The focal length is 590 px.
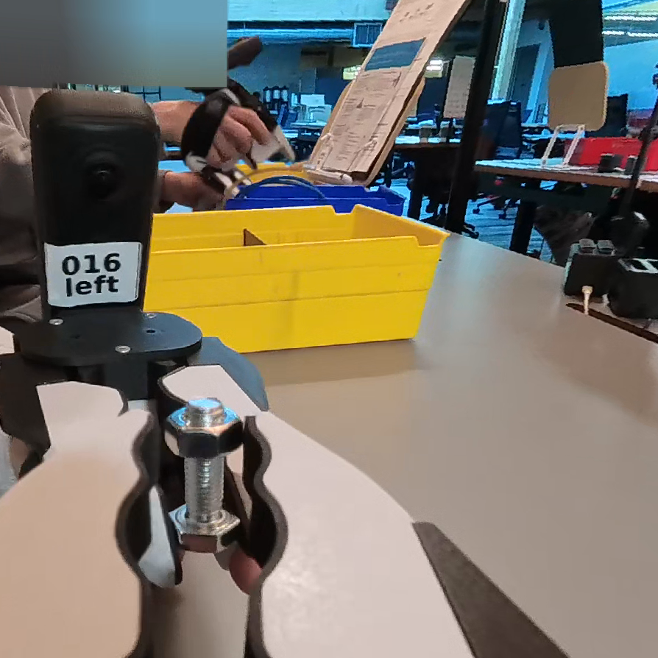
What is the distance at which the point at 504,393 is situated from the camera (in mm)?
527

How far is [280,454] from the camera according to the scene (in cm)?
11.0

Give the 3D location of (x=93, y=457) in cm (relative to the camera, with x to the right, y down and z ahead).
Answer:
(-4.3, 2.3, 10.0)

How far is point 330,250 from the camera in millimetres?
564

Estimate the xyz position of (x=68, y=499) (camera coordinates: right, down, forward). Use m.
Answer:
(-0.043, 0.028, 0.089)

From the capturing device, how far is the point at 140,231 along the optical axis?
239 millimetres

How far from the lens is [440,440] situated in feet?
1.432

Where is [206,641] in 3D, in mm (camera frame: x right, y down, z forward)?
(-52, 136, 233)

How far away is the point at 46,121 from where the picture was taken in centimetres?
20.1

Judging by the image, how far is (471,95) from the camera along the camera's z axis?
1753 millimetres

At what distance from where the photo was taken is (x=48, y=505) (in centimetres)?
8.6

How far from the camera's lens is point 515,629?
7.8 cm
